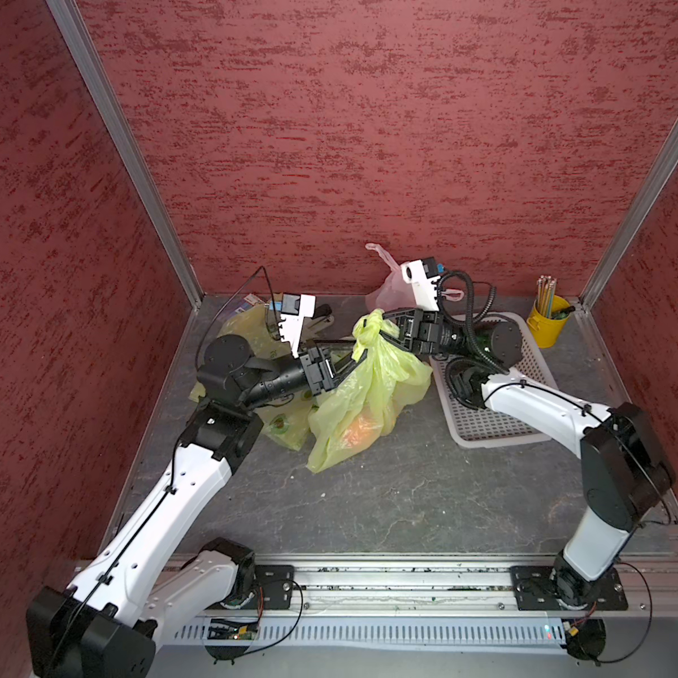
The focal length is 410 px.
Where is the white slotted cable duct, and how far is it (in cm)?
(192, 631), 71.6 cm
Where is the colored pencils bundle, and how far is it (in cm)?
(546, 285), 102.4 cm
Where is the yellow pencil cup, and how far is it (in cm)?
(548, 332), 107.1 cm
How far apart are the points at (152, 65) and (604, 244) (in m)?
1.145
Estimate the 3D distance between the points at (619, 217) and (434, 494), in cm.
83.7
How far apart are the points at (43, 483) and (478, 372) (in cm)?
75.4
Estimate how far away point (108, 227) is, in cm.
86.7
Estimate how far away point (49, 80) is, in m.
0.703
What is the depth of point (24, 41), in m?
0.650
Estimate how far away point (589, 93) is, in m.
0.826
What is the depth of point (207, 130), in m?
0.886
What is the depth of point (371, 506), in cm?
85.1
